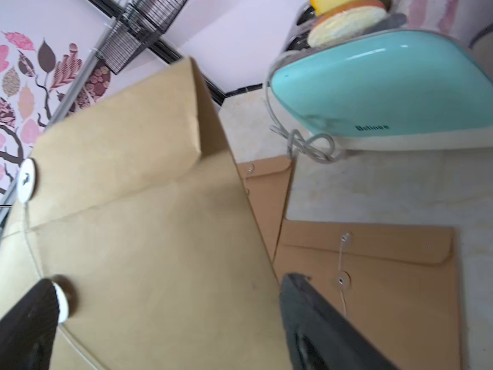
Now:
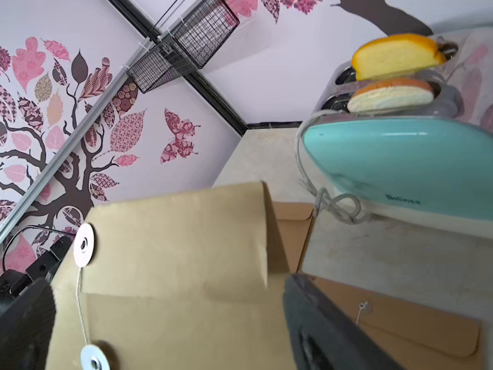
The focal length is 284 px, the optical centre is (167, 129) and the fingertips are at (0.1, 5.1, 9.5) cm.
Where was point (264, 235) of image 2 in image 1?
[194, 105]
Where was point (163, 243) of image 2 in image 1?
[101, 150]
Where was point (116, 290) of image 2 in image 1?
[60, 213]
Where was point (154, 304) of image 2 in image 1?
[101, 218]
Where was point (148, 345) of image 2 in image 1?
[102, 263]
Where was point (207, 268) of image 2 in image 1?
[143, 158]
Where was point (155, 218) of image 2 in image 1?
[92, 128]
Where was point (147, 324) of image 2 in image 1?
[98, 241]
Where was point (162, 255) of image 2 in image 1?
[101, 162]
